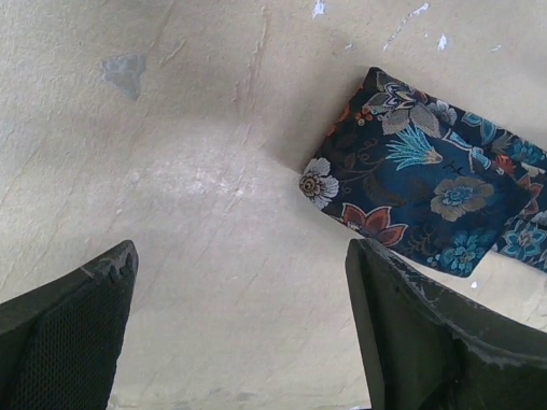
**How far should you strafe to line up with the fabric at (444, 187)? Answer in cm. Roughly is fine.**
Right 8 cm.

**What distance along the pointing axis separates the jaws from the fabric? Answer in cm. Roughly is fine.**
4 cm.

